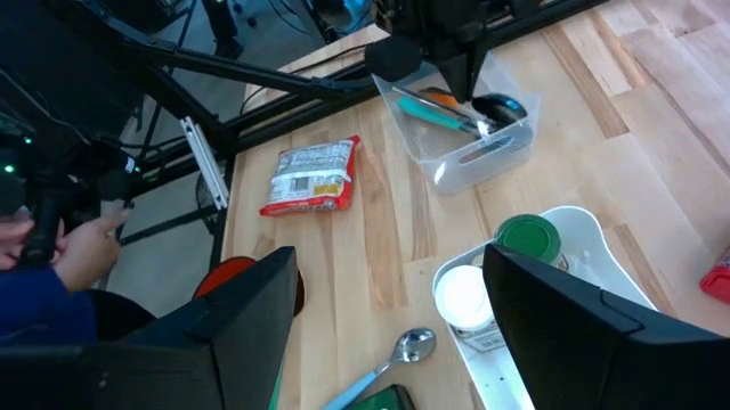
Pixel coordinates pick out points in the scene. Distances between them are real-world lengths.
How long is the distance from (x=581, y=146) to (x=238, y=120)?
1.771ft

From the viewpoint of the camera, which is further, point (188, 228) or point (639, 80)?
point (188, 228)

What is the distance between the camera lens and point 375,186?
48.8 cm

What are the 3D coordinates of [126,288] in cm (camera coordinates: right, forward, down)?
(-127.1, 197.0, 46.4)

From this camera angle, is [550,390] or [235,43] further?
[235,43]

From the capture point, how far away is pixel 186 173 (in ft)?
2.290

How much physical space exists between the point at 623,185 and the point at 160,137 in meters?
2.926

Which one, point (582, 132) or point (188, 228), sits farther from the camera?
point (188, 228)

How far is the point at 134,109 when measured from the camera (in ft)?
9.830

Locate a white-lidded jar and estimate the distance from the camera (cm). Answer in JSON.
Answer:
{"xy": [467, 295], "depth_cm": 25.9}

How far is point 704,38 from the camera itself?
39.5 centimetres

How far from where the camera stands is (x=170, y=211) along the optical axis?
84.38 inches

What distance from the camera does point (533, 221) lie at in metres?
0.266

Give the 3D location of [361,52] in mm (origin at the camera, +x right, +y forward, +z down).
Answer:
(-4, 643, -260)

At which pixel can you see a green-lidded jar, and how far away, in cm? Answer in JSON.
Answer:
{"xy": [527, 240], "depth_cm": 26.0}

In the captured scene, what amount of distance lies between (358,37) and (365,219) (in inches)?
14.94

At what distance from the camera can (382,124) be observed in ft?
1.764

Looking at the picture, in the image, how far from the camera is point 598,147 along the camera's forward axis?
0.387m

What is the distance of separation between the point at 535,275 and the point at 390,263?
342 mm
